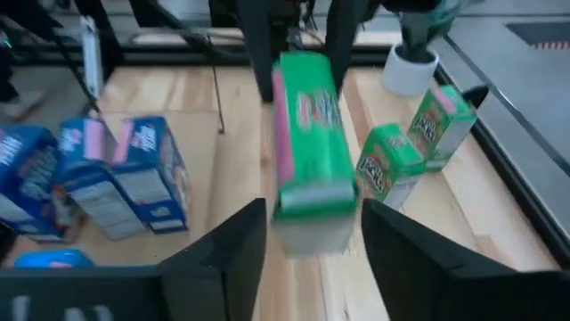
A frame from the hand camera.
Q1. Next: the potted plant at x=412, y=61 or the blue cereal box at x=149, y=169, which is closer to the camera?
a) the potted plant
b) the blue cereal box
A1. b) the blue cereal box

Q2. Give me the direct distance from the potted plant at x=412, y=61 to the blue cereal box at x=149, y=169.
a) 27.8 cm
b) 55.9 cm
A2. b) 55.9 cm

Q3. Find the depth of the green cereal box at x=390, y=168.
a) 34.8 cm
b) 18.9 cm
A3. a) 34.8 cm

Q4. Would a 15 cm slot accommodate the green cereal box at x=390, y=168 widthwise?
a) No
b) Yes
A4. b) Yes

